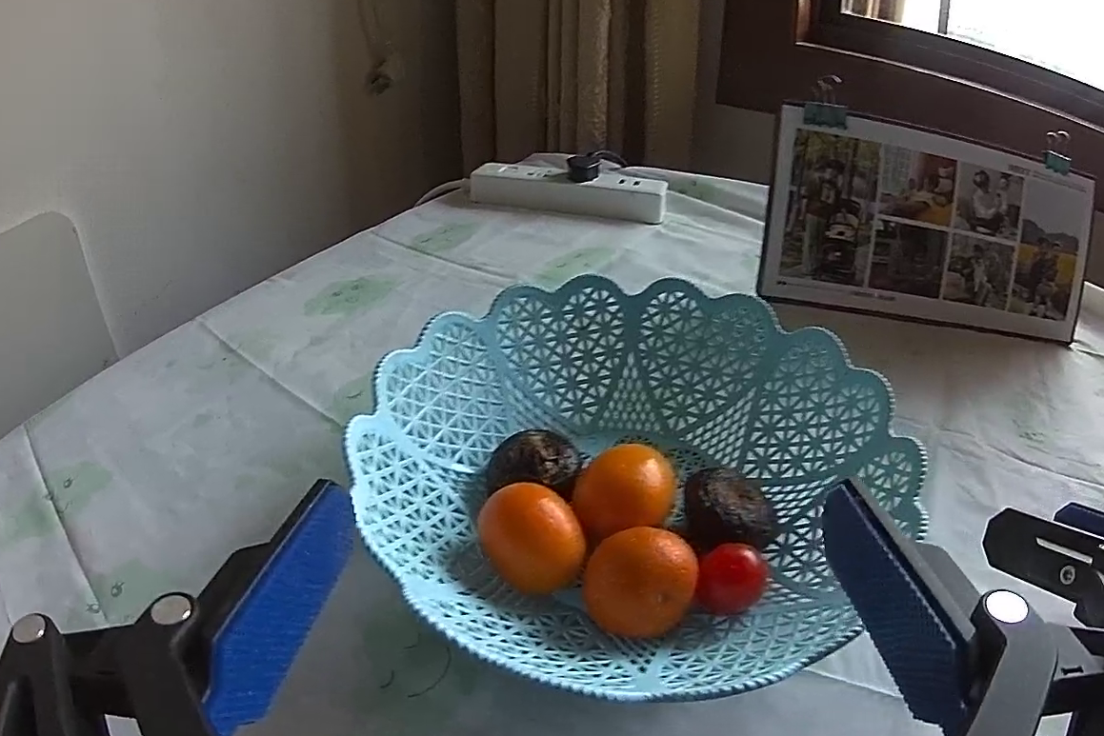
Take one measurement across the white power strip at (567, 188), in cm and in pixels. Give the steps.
Physical size ≈ 19.1 cm
Opposite edges: (469, 177), (666, 200)
Size in pixels = √((666 - 469)² + (200 - 177)²) = 198 px
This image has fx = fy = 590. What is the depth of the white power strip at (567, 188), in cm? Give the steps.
Distance = focal length · physical size / size in pixels = 590 · 19.1 / 198 = 56.9 cm
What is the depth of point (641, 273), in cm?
43.2
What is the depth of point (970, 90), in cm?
63.8
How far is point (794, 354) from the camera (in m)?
0.266
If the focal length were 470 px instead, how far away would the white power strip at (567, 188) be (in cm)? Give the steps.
Distance = focal length · physical size / size in pixels = 470 · 19.1 / 198 = 45.3 cm
